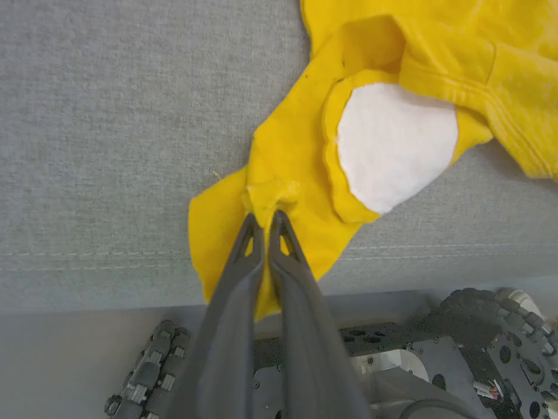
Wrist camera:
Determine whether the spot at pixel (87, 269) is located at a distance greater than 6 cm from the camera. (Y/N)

Y

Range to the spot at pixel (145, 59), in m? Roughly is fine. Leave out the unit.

0.11

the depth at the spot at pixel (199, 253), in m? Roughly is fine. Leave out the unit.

0.12

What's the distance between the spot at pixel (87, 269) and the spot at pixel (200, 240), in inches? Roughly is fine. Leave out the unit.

2

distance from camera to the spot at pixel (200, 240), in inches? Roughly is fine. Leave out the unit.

5

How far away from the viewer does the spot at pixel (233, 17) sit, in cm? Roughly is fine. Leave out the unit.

12

